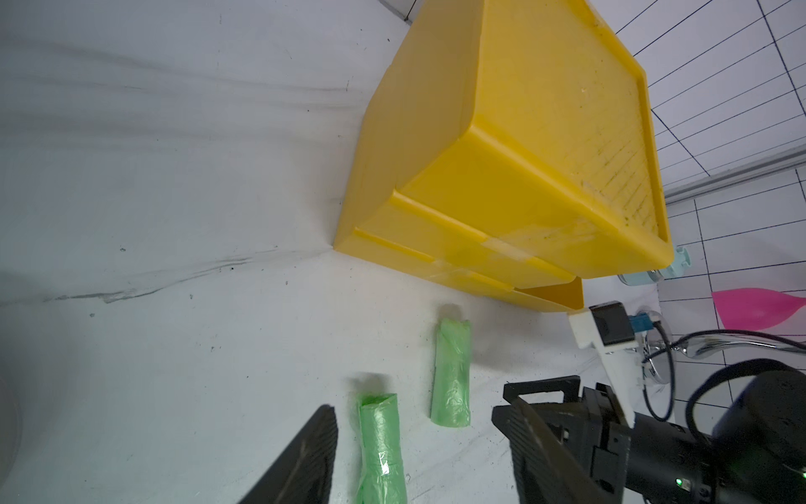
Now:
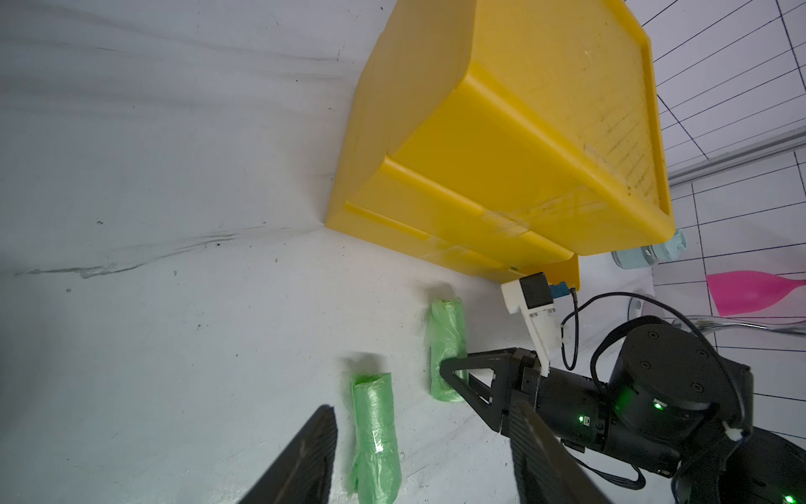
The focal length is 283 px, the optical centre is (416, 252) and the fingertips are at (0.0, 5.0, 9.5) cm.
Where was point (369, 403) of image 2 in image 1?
[376, 425]
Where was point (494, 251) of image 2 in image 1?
[498, 273]
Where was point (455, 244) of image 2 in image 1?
[460, 266]
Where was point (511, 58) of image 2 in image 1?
[511, 105]
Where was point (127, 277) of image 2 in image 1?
[146, 301]
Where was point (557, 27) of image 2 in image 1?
[554, 70]
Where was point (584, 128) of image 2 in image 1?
[581, 163]
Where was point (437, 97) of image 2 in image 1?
[444, 142]
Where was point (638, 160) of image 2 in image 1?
[635, 190]
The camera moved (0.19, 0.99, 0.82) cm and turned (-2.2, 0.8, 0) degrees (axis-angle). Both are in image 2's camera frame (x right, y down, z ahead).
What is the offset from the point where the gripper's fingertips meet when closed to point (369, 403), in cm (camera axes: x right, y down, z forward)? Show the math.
Same point in image 1: (376, 425)
Lens distortion: small
With the camera's turn undone = (376, 425) rotated by (2.2, -0.8, 0) degrees = (373, 411)
Parallax in y = 411 − 403 = 8 px, too small to triangulate
Depth ≈ 25.9 cm
Right of the camera ≈ -4.3 cm
Down from the camera ≈ 12.9 cm
Offset = (right, down, depth) − fingertips = (-4.3, 12.9, 25.9) − (0.0, 5.0, 9.5) = (-4.3, 7.9, 16.4) cm
If I closed now, would that point be between the fingertips? no
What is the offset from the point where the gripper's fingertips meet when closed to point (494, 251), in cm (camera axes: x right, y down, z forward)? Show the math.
Same point in image 1: (498, 273)
Lens distortion: small, but non-square pixels can throw off triangulation
Depth ≈ 28.0 cm
Right of the camera = (x − centre x) × depth ÷ focal length = (494 − 416) × 28.0 ÷ 283 = 7.7 cm
Down from the camera = (y − centre y) × depth ÷ focal length = (251 − 252) × 28.0 ÷ 283 = -0.1 cm
Offset = (right, down, depth) − fingertips = (7.7, -0.1, 28.0) − (0.0, 5.0, 9.5) = (7.7, -5.1, 18.5) cm
If I closed now, would that point be between the fingertips? no
